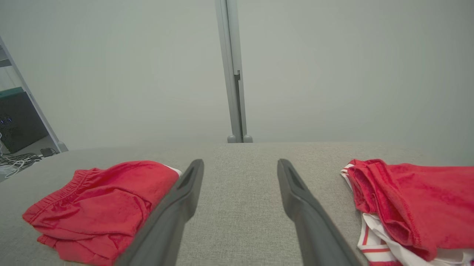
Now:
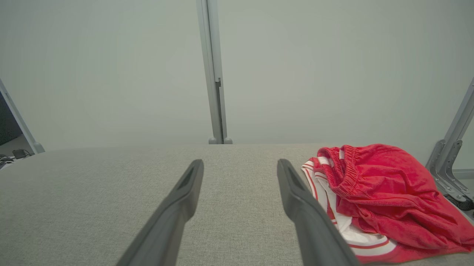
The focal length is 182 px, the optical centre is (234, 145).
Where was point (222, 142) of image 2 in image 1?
[241, 139]
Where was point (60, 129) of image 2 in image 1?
[82, 128]
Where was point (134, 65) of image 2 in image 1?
[150, 61]
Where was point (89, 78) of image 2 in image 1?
[107, 76]
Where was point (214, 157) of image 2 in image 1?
[235, 158]
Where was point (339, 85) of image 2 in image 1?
[375, 73]
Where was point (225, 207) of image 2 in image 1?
[251, 222]
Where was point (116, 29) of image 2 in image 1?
[131, 24]
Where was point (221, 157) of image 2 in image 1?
[243, 159]
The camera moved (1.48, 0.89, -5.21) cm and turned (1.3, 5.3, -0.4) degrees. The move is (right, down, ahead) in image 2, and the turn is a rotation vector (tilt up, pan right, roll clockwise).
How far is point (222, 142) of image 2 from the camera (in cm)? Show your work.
Same point in image 1: (241, 139)
Lens distortion: small
Corrected for the turn = (241, 139) rotated by (-1.3, -5.3, 0.4) degrees = (224, 143)
Shift in x = 224 - 222 = 2 px, too small to triangulate
Depth by eye ≈ 88.9 cm
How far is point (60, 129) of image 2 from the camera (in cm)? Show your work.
Same point in image 1: (82, 128)
Lens distortion: small
Corrected for the turn = (82, 128) rotated by (-1.3, -5.3, 0.4) degrees = (51, 130)
Shift in x = 51 - 60 = -9 px, too small to triangulate
Depth by eye ≈ 92.2 cm
